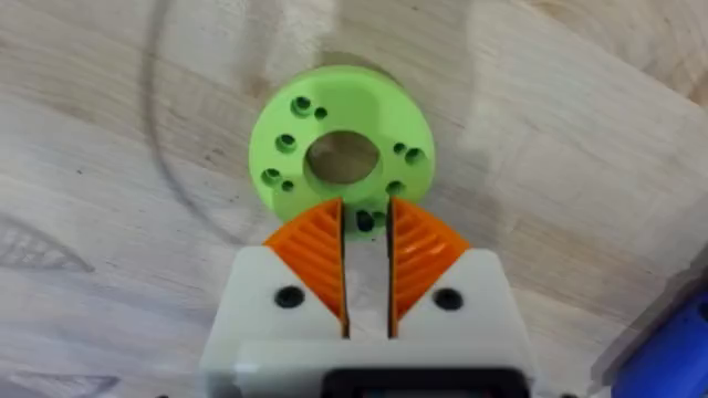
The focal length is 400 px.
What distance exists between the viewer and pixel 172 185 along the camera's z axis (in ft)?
0.707

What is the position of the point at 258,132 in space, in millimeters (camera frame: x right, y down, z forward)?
(-45, -27, 183)

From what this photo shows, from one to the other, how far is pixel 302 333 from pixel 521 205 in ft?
0.520

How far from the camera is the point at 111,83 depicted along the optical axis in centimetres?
18.9

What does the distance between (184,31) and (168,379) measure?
0.788ft

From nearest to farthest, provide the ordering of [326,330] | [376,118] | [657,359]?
1. [326,330]
2. [376,118]
3. [657,359]

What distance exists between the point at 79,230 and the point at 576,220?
0.937 feet

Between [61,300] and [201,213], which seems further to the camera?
[61,300]

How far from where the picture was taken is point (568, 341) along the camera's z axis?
0.290 m

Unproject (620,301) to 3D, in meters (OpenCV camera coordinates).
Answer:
(0.177, 0.074, 0.274)

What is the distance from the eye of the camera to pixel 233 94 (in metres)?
0.194

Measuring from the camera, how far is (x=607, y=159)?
221mm

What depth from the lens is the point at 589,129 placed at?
8.36 inches

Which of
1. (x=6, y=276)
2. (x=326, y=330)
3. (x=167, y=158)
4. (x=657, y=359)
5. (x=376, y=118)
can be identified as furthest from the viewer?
(x=657, y=359)

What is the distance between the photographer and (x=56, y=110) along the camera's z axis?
0.193 m

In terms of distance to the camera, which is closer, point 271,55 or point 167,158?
point 271,55

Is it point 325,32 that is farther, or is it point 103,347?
point 103,347

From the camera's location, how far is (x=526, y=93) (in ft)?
0.661

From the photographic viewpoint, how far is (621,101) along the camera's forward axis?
20.6 cm

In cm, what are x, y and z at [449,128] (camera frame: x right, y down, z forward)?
(4.7, -3.3, 20.8)

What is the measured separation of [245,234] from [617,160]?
0.696 ft

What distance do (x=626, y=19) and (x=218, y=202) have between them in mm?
221

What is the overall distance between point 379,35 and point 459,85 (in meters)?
0.046
